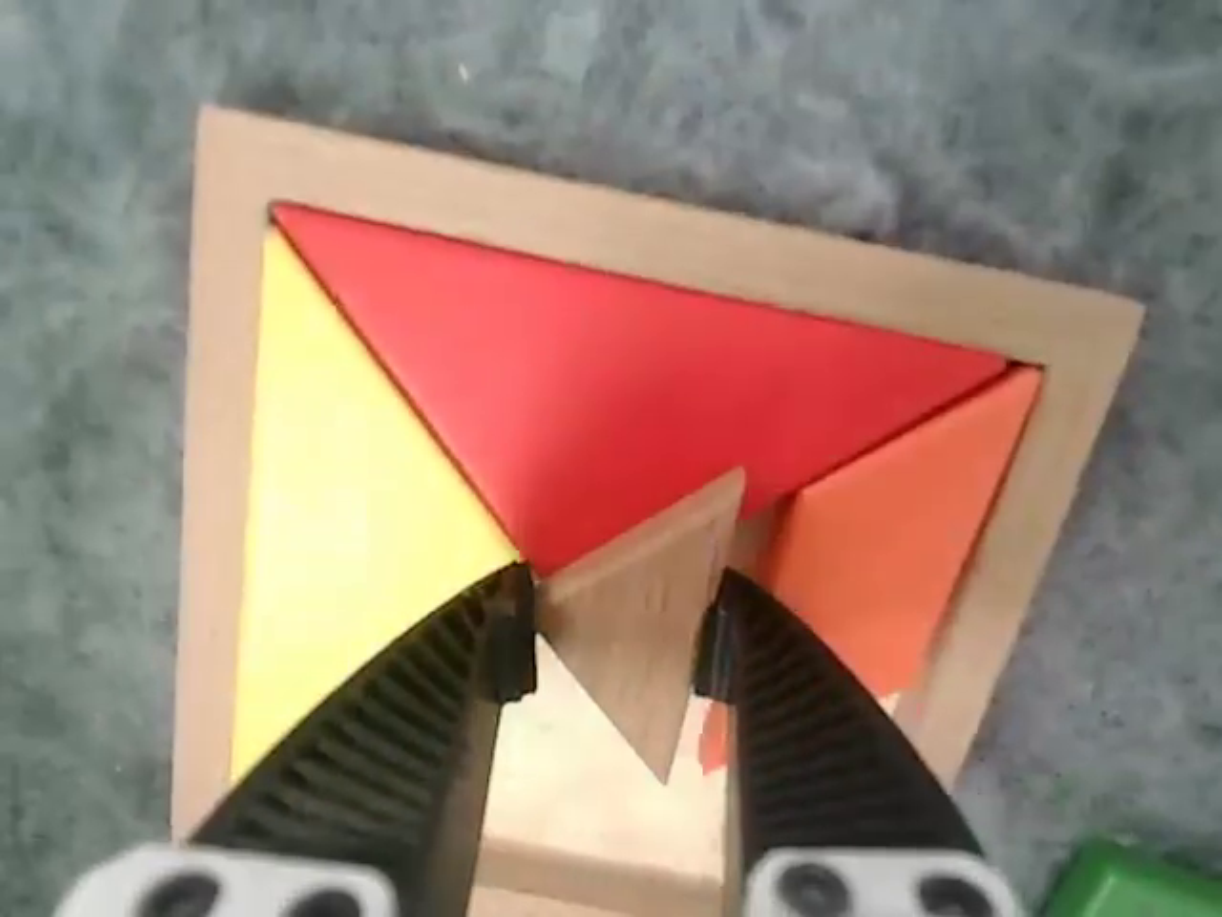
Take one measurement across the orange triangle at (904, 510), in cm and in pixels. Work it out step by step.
True size ≈ 2.3 cm
Edge pixels: (828, 477), (973, 540)
Size in the image = sqrt((973 - 828)^2 + (540 - 477)^2) = 158 px
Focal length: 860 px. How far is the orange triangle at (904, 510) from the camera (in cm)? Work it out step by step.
Depth = focal length * true size / size in the image = 860 * 2.3 / 158 = 12.5 cm
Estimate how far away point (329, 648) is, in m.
0.135
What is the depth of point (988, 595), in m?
0.125
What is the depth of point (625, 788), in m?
0.148
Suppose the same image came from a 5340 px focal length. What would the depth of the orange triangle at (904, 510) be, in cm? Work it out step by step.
Depth = focal length * true size / size in the image = 5340 * 2.3 / 158 = 77.7 cm
